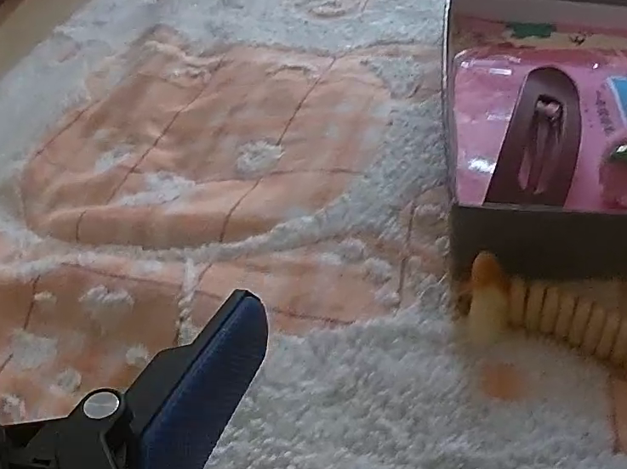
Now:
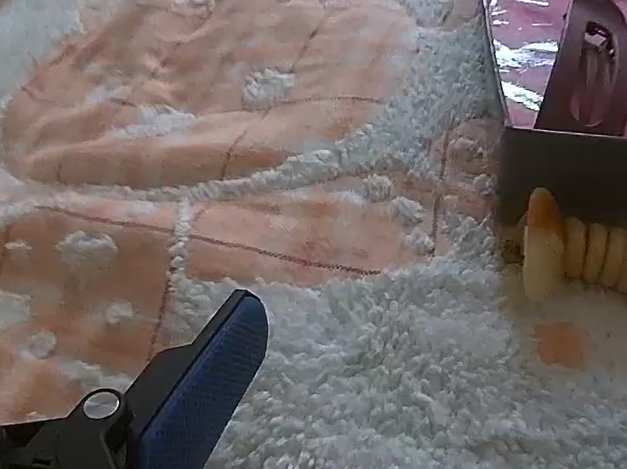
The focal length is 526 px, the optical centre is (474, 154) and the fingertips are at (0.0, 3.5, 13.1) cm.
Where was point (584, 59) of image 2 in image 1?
[534, 131]
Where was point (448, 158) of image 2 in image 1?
[414, 223]
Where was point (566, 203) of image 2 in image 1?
[510, 263]
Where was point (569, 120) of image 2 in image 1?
[517, 189]
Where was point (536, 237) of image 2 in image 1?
[481, 295]
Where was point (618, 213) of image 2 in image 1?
[560, 270]
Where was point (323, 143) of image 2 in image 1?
[306, 211]
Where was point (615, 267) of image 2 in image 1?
[551, 318]
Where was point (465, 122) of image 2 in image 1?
[431, 190]
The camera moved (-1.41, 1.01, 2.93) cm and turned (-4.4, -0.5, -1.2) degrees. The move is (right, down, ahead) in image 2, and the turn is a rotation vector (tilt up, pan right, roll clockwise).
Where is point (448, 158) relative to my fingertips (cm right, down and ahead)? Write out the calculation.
Match in image 1: (414, 223)
Lens distortion: small
Without the rotation = (414, 223) rotated by (4.4, 0.5, 1.2) degrees = (418, 181)
Disparity in x = 418 − 448 = -30 px
Pixels from centre = 418 − 474 = -56 px
Depth = (focal length × move right − pixels from centre × move ahead) / disparity = (526 × (-1.41) − (-56) × 2.93) / (-30) = (-741.66 − (-164.08)) / (-30) = -577.58 / (-30) = 19.3 cm
Right of the camera = (x − centre x) × depth / focal length = (448 − 474) × 19.3 / 526 = -1.0 cm
Down from the camera = (y − centre y) × depth / focal length = (158 − 154) × 19.3 / 526 = 0.1 cm
From the fingertips = (right, down, depth) − fingertips = (-1.0, 0.1, 19.3) − (0.0, 3.5, 13.1) = (-1.0, -3.4, 6.2) cm
Is that point where the fingertips would close? no
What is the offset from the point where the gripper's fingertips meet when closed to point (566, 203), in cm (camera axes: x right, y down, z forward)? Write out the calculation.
Match in image 1: (510, 263)
Lens distortion: small
Without the rotation = (510, 263) rotated by (4.4, 0.5, 1.2) degrees = (512, 222)
Disparity in x = 512 − 566 = -54 px
Pixels from centre = 512 − 474 = 38 px
Depth = (focal length × move right − pixels from centre × move ahead) / disparity = (526 × (-1.41) − 38 × 2.93) / (-54) = (-741.66 − 111.34) / (-54) = -853 / (-54) = 15.8 cm
Right of the camera = (x − centre x) × depth / focal length = (566 − 474) × 15.8 / 526 = 2.8 cm
Down from the camera = (y − centre y) × depth / focal length = (203 − 154) × 15.8 / 526 = 1.5 cm
From the fingertips = (right, down, depth) − fingertips = (2.8, 1.5, 15.8) − (0.0, 3.5, 13.1) = (2.8, -2.0, 2.7) cm
Is that point where the fingertips would close? no
